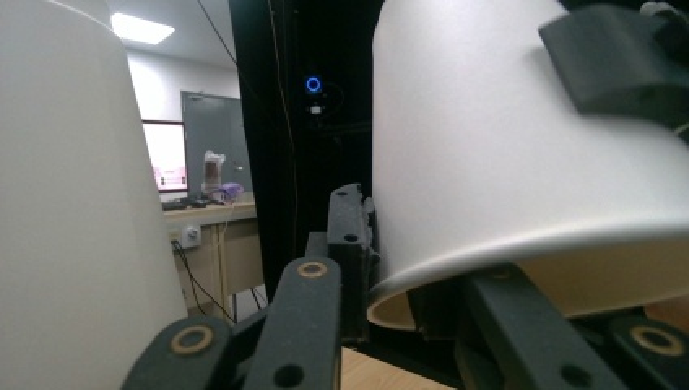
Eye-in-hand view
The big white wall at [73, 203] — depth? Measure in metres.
0.078
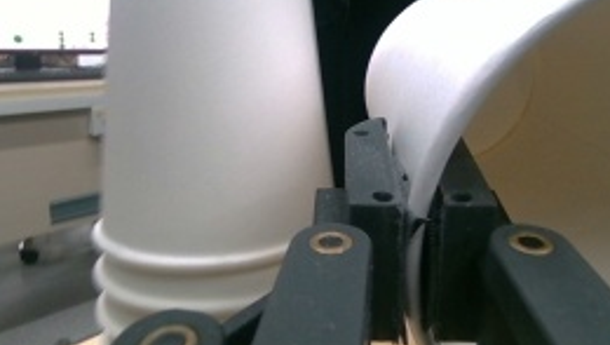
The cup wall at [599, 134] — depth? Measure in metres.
0.176
